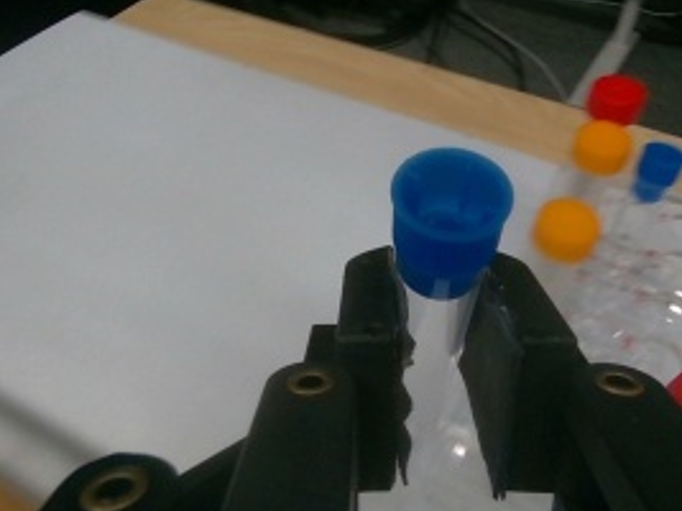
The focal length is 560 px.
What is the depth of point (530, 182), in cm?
36.4
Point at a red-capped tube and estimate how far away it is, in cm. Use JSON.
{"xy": [619, 98], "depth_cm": 21.0}
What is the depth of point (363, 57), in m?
0.496
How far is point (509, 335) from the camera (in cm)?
7.8
